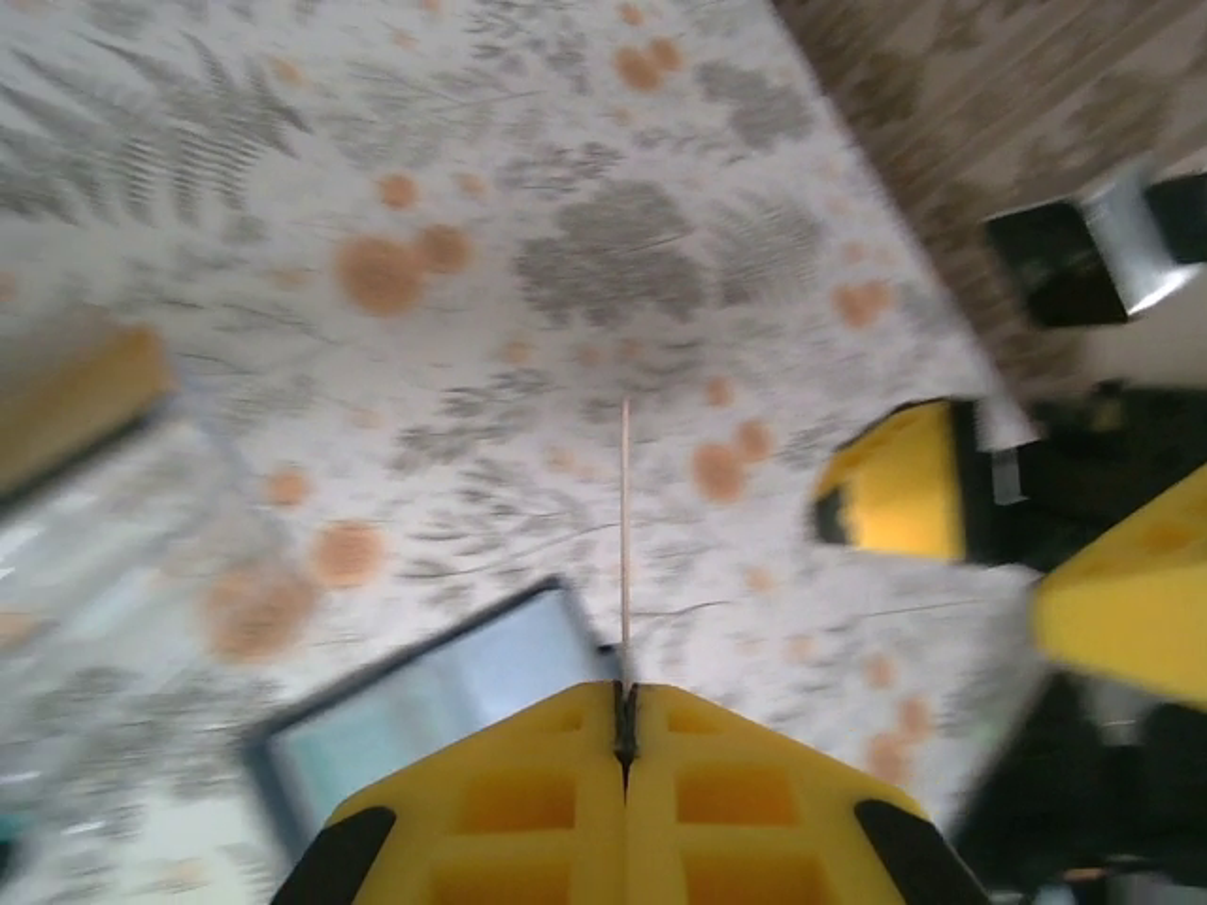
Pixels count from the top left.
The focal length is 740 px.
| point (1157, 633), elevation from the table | 10in |
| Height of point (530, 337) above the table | 0in |
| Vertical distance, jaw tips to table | 9in |
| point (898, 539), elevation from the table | 6in |
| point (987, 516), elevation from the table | 7in |
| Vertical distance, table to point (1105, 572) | 10in |
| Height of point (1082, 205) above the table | 10in |
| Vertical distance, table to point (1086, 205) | 10in |
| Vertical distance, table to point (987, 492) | 7in |
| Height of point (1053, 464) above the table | 8in |
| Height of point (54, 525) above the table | 0in |
